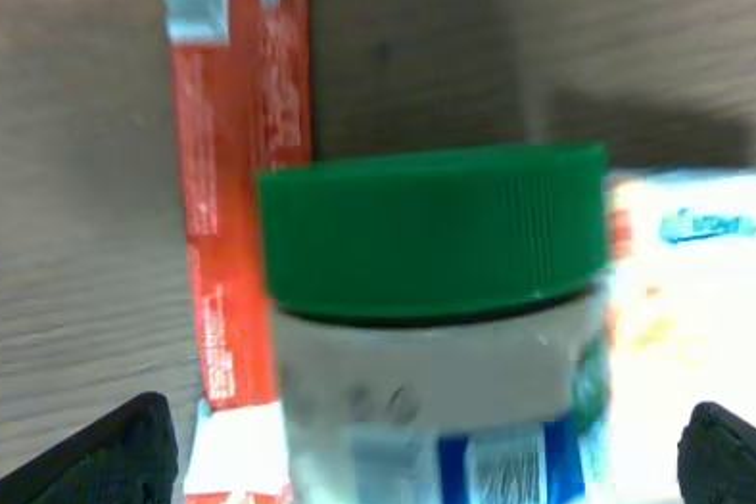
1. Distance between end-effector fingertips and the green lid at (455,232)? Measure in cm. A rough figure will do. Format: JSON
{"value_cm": 3}
